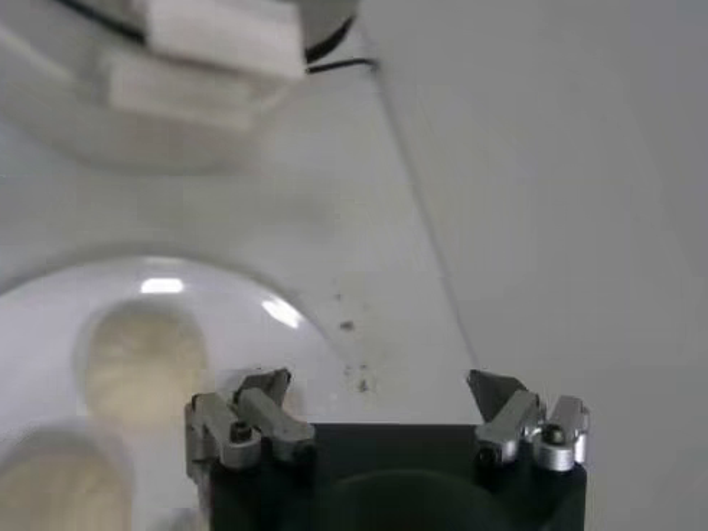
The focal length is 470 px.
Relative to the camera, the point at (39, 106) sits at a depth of 310 millimeters.
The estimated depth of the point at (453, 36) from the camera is 515 millimeters.
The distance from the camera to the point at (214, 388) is 351 millimeters.
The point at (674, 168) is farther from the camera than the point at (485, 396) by 165 millimeters.
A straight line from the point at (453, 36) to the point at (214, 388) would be 435 millimeters long.
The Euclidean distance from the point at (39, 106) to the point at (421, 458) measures 324 millimeters.
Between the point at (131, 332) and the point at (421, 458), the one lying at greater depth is the point at (131, 332).
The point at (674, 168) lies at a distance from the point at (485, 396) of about 288 millimeters.
